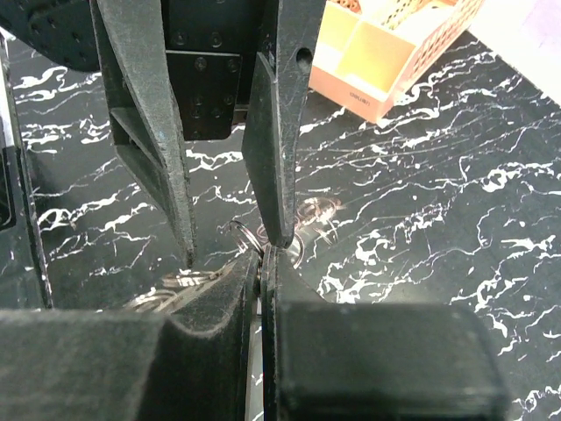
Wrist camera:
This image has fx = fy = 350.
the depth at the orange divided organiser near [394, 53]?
0.440 m
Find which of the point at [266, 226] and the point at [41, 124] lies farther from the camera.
the point at [41, 124]
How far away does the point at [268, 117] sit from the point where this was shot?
0.143 m
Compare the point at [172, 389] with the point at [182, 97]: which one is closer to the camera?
the point at [172, 389]
